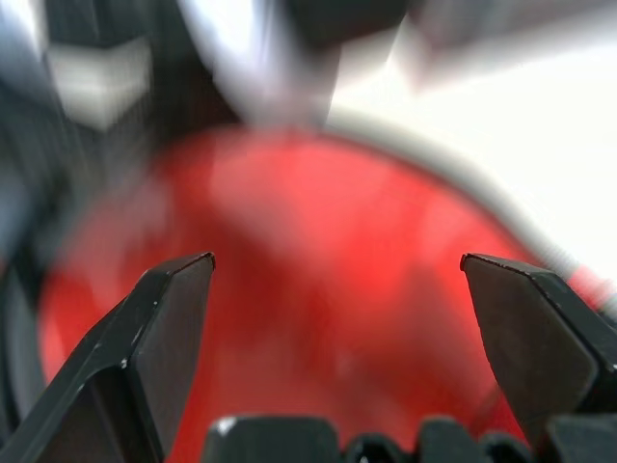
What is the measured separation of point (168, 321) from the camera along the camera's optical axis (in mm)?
71

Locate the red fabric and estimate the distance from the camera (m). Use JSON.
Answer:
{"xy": [318, 290], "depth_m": 0.139}

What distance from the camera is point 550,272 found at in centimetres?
7.8

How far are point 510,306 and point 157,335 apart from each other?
0.072 m

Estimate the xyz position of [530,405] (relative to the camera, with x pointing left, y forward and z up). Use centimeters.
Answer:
(-4.4, 7.4, -3.4)

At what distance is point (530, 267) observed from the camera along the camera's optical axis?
84 millimetres

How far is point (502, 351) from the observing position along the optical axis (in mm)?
84

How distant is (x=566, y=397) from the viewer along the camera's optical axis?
0.214ft

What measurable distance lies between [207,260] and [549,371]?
0.081m

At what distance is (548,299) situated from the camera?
0.071 m

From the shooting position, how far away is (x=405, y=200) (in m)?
0.174

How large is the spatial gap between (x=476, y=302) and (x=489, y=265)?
11mm

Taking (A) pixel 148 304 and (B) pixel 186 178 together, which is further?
(B) pixel 186 178

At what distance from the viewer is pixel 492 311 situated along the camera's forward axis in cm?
9.0

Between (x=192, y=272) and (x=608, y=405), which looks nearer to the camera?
(x=608, y=405)

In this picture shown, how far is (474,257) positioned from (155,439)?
0.085 m

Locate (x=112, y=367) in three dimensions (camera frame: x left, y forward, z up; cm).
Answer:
(3.0, 5.8, -2.1)

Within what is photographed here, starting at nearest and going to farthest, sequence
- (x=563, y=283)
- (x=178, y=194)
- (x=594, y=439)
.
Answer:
(x=594, y=439), (x=563, y=283), (x=178, y=194)
